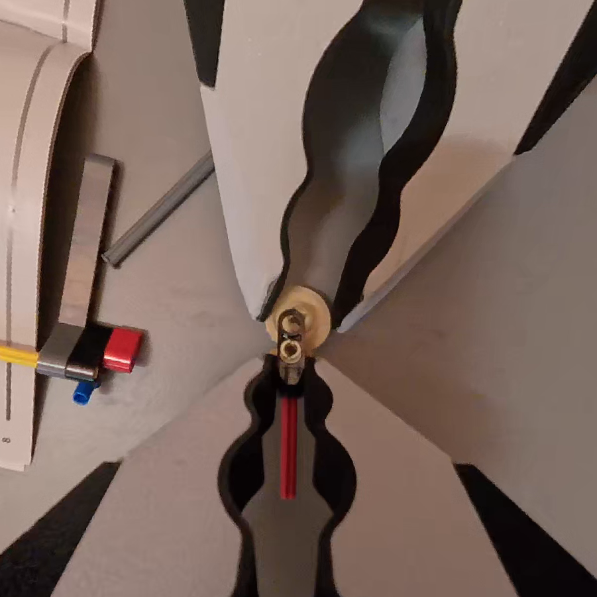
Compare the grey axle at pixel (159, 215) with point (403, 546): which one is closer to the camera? point (403, 546)
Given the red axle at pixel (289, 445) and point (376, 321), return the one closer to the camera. red axle at pixel (289, 445)
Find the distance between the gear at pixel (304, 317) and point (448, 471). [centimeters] 8.2
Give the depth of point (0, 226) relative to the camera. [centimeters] 14.8
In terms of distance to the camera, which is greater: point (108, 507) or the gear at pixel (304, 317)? gear at pixel (304, 317)
